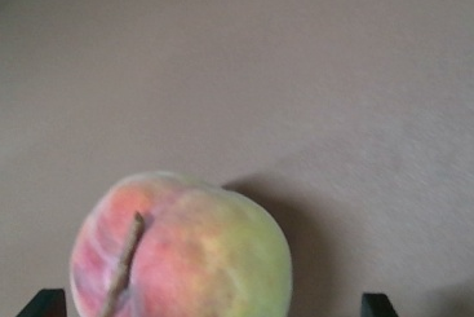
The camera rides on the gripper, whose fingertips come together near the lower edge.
gripper tip distance to the peach seen at (x=198, y=313): 0.012 m.
